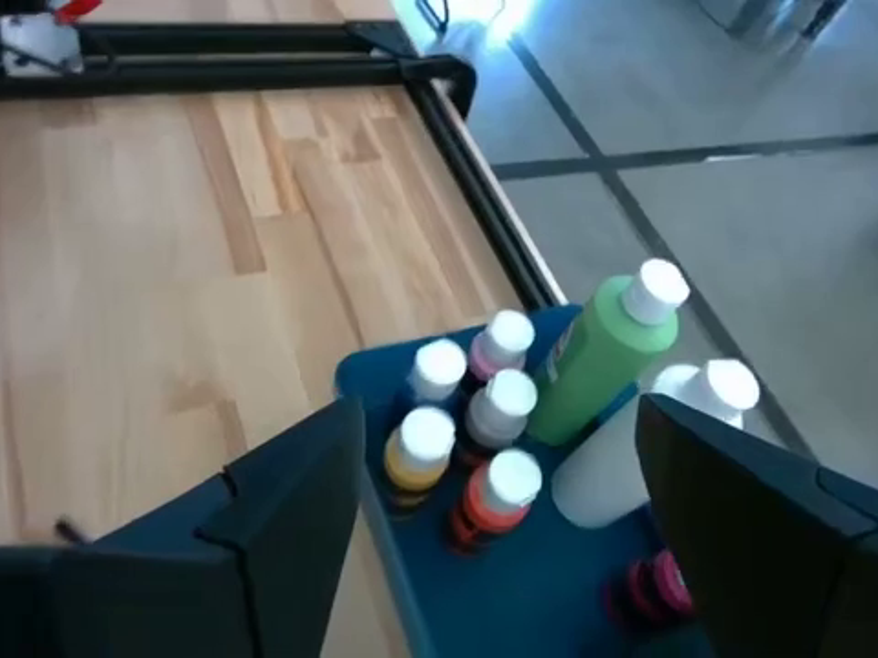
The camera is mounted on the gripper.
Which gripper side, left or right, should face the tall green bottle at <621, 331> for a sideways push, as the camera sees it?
right

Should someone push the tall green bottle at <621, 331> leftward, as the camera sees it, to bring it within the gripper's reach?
yes

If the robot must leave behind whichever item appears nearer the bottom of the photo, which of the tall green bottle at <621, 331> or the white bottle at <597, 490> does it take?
the tall green bottle

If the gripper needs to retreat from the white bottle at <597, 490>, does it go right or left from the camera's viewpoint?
left

